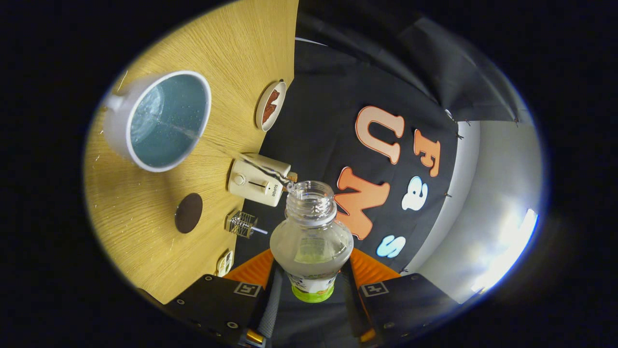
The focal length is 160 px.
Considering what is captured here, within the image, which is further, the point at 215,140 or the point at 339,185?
the point at 339,185

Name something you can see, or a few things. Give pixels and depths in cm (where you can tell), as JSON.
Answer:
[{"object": "cup", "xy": [162, 121]}, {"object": "bottle", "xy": [311, 241], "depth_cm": 9.3}, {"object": "dark round coaster", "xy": [189, 212], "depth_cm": 22.8}, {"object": "white toaster", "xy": [258, 179], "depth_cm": 37.2}, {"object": "bench", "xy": [145, 232]}]

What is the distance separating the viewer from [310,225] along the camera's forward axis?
0.293ft

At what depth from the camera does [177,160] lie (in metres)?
0.080

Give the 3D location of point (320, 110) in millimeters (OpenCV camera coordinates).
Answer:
(38, -366, 667)

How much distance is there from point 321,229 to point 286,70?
644mm

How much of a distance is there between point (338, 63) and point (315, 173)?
2.400ft

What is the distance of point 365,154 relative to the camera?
714 millimetres

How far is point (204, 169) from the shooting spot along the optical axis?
10.06 inches

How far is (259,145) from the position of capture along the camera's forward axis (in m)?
0.573

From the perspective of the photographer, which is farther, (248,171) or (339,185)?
(339,185)

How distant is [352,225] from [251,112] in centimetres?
69.1

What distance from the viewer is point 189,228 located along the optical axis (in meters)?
0.237

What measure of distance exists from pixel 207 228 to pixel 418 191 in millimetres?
1036

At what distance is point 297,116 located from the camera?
65.4 centimetres

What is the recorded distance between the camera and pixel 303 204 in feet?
0.287

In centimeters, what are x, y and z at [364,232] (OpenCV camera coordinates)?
(27.2, 31.4, 75.5)

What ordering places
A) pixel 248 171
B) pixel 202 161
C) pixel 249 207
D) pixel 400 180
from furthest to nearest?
pixel 400 180 > pixel 249 207 > pixel 248 171 > pixel 202 161
